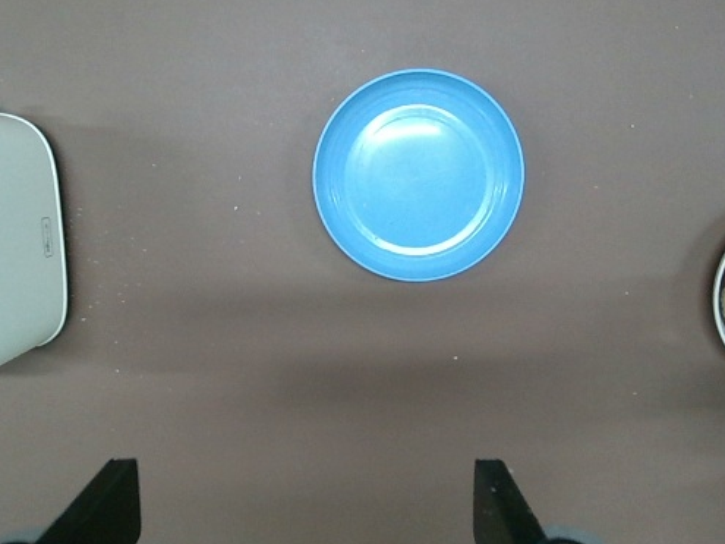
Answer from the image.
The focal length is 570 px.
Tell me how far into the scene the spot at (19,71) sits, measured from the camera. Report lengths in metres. 0.529 metres
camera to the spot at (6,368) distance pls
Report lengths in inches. 23.1 inches
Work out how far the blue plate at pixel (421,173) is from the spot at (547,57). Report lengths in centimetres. 16.1 centimetres
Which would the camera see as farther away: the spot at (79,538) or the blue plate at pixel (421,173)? The blue plate at pixel (421,173)
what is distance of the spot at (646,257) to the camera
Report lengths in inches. 22.6 inches
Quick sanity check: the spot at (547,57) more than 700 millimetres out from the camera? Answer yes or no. No
